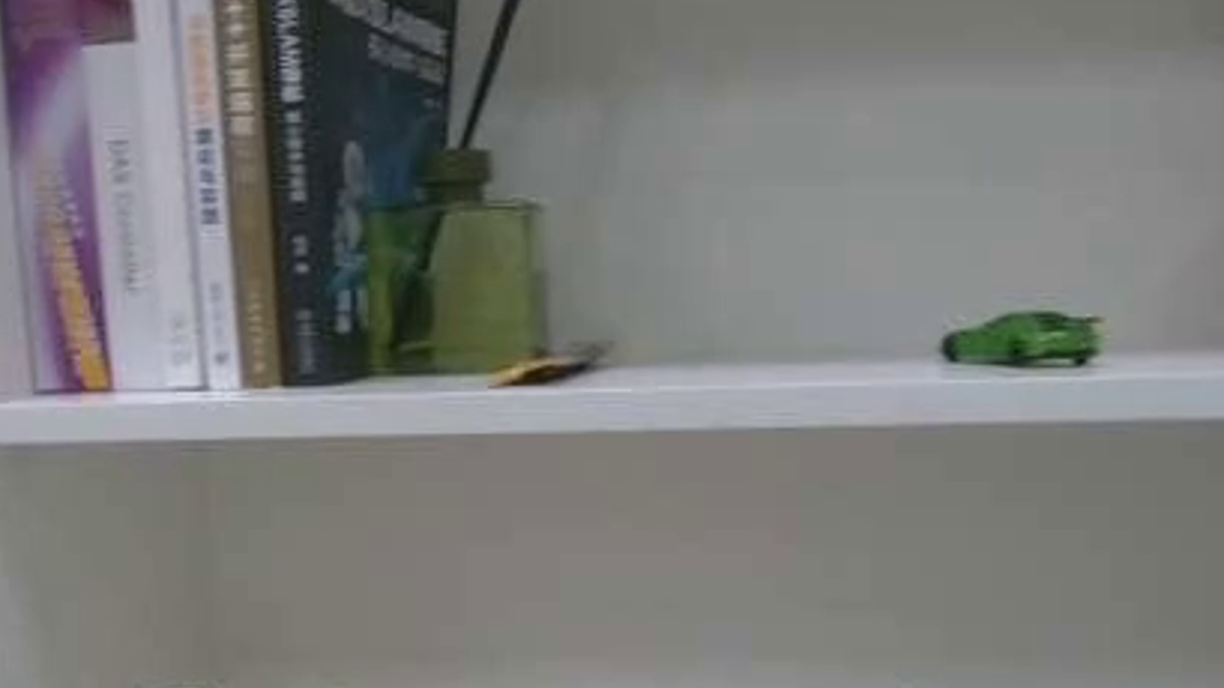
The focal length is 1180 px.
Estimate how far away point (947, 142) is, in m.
0.685
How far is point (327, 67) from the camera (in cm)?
56.0
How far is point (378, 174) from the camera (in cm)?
61.9
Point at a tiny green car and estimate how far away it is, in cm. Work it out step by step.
Position in the image: (1033, 336)
Edges: (944, 339), (1099, 339)
Apparent size = 1099 - 944 = 155 px
Physical size ≈ 7.4 cm
Depth = focal length × physical size / apparent size = 1180 × 7.4 / 155 = 56.3 cm
